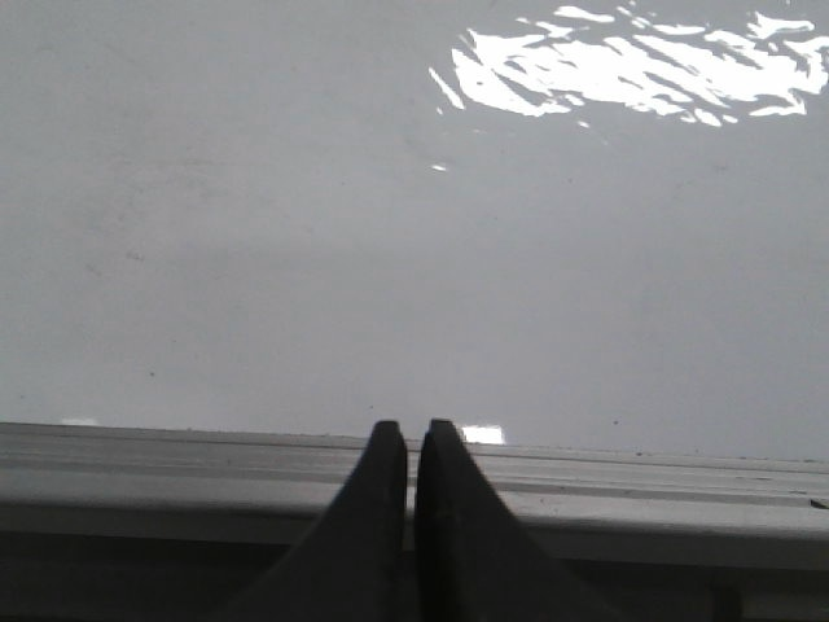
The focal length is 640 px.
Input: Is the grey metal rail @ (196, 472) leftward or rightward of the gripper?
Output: left
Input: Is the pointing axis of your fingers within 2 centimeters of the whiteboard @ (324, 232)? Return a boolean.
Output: False
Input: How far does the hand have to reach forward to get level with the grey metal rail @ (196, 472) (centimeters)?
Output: 4.0
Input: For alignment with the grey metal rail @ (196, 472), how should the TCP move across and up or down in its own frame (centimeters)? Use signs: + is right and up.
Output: [-5.5, -3.0]
